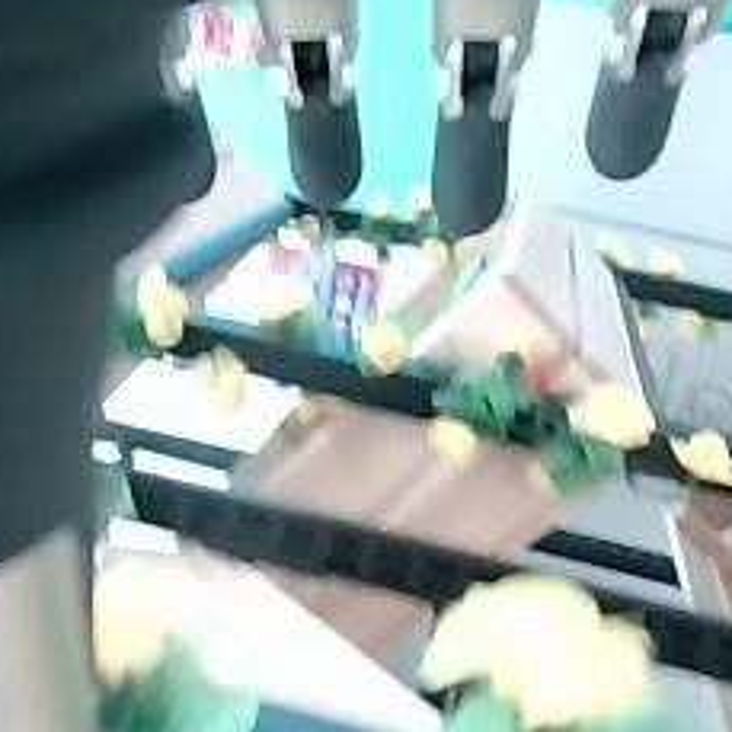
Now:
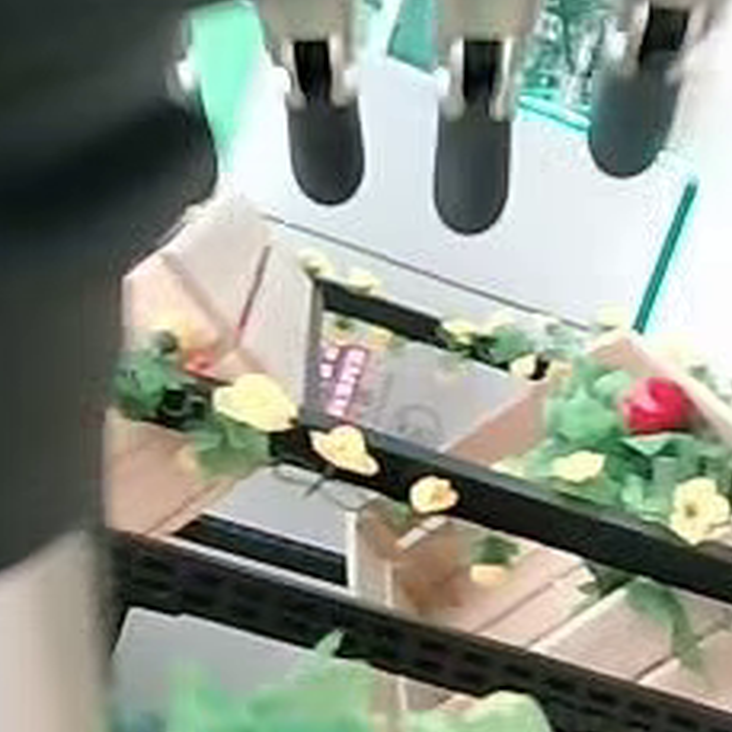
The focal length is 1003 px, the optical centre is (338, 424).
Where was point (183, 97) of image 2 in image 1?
on the gripper
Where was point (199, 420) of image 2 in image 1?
[552, 438]
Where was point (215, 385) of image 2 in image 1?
[566, 401]
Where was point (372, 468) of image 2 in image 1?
out of view
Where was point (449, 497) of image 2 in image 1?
out of view
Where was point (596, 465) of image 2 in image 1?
out of view
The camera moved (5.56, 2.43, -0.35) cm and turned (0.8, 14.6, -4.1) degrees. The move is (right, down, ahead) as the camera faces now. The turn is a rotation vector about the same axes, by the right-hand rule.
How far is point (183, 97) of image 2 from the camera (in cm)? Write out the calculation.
In image 1: it moves with the camera, so can't triangulate
Estimated depth: about 6.2 cm
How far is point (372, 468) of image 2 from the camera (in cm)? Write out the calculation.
In image 1: out of view, so can't triangulate
Estimated depth: about 65.6 cm
